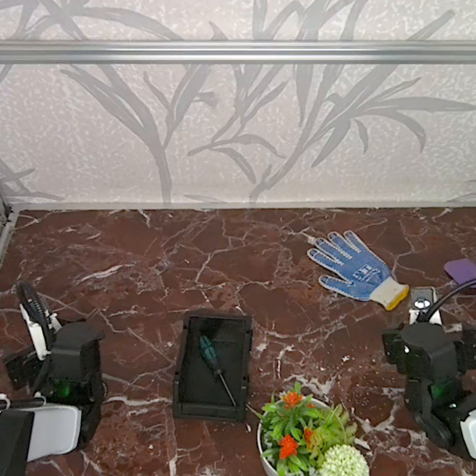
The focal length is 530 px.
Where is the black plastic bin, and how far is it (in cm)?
(212, 377), 96.0 cm
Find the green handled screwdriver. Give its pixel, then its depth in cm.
(205, 346), 97.8 cm
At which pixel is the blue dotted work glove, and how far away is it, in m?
(362, 277), 1.107 m
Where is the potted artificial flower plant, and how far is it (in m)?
(309, 443), 0.700 m
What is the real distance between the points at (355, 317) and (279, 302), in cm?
15.2
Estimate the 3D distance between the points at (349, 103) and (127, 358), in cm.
66.8
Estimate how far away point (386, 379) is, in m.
0.967
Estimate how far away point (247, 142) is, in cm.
114.7
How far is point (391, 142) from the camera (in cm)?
115.4
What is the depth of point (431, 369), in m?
0.685
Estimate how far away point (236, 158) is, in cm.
118.5
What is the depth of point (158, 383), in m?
0.957
